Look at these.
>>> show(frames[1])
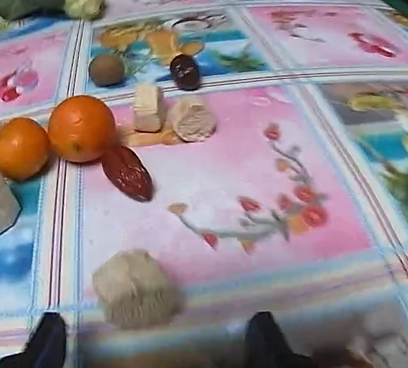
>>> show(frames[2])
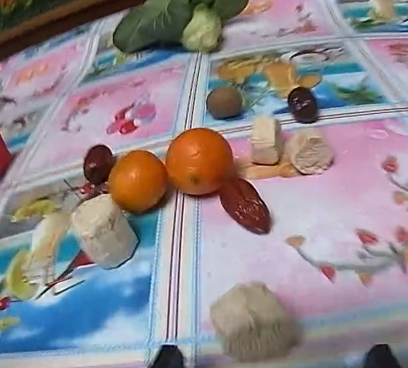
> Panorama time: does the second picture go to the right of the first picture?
No
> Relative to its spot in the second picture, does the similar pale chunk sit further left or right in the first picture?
Left
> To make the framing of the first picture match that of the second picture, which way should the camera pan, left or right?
Left
